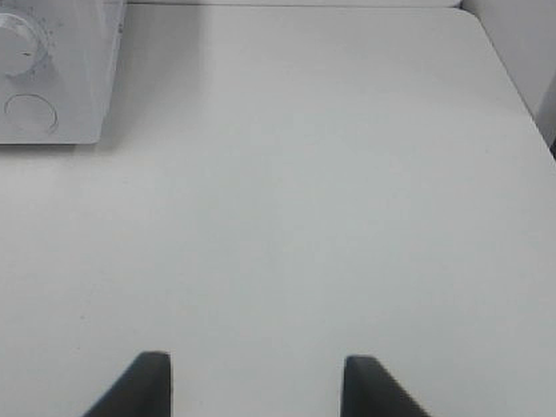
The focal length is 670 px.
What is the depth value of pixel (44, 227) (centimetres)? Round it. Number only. 47
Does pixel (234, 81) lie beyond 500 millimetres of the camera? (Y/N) Y
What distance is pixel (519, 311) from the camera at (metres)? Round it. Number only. 0.44
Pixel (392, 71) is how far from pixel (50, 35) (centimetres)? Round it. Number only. 31
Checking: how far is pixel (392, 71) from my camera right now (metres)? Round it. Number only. 0.62
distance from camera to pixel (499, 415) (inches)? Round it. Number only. 15
